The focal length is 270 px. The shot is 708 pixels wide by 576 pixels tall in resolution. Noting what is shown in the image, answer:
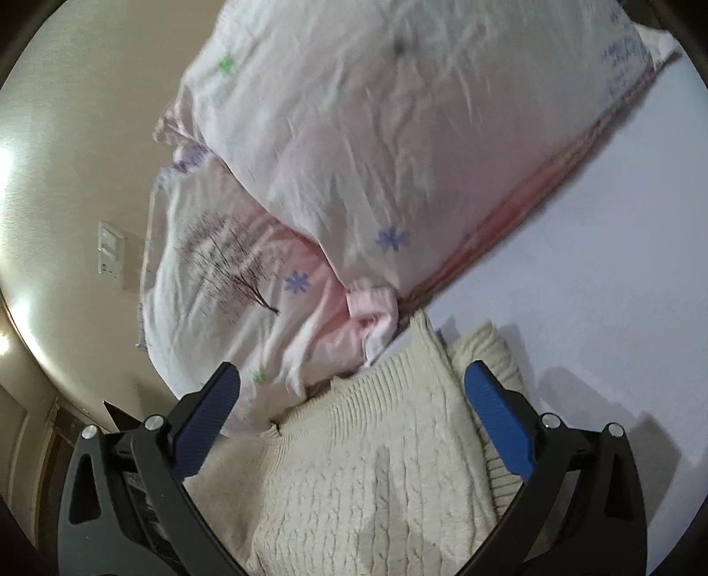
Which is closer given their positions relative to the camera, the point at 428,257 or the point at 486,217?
the point at 486,217

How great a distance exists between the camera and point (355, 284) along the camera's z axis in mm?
240

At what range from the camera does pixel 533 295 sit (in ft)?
0.46

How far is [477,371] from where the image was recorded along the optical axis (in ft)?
0.34

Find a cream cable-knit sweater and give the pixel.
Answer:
(376, 465)

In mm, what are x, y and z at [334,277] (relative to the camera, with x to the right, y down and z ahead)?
(-21, -13, 279)

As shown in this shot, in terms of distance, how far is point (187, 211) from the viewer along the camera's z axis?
247 mm

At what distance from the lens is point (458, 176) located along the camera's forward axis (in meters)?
0.15

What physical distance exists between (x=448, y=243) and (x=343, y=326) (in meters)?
0.14

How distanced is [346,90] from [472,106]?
0.07 metres

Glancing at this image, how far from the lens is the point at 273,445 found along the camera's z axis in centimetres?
33.5

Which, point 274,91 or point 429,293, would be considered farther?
point 429,293

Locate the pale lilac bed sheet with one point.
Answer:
(598, 266)

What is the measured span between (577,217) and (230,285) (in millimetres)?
310

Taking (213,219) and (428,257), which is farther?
(213,219)

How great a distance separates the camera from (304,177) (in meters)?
0.17

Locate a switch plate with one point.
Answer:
(111,255)

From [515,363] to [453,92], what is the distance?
0.15 metres

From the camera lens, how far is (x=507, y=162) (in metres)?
0.14

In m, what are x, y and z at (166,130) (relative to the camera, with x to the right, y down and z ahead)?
(-0.261, -0.222, 0.259)
